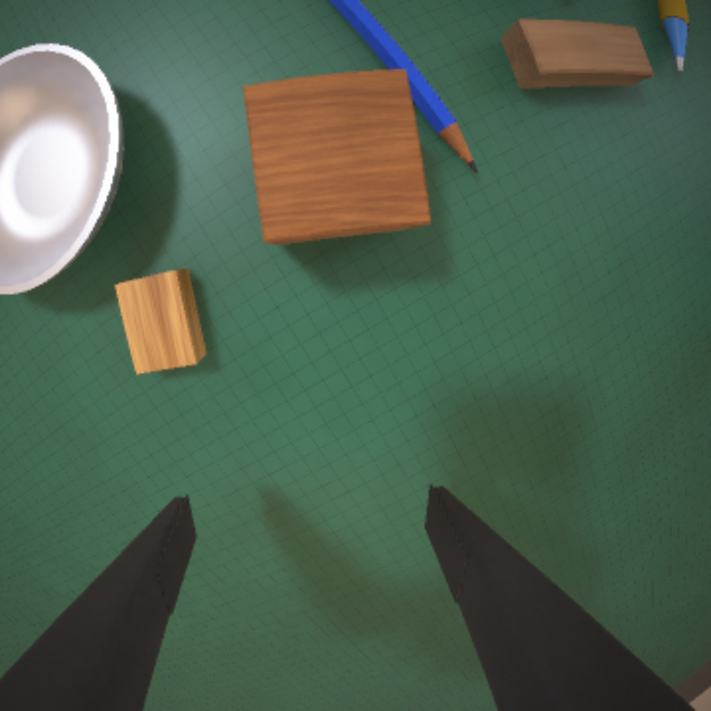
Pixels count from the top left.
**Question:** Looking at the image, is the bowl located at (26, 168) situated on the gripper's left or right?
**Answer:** Hmm, left.

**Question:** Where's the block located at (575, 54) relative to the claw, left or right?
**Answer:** My answer: right.

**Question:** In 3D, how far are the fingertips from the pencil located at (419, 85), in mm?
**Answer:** approx 156 mm

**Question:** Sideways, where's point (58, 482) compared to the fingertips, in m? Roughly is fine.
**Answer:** Should be 0.13 m left.

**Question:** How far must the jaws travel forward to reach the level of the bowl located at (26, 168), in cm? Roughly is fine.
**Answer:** About 5 cm along the axis.

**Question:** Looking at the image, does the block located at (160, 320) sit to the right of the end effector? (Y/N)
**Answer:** N

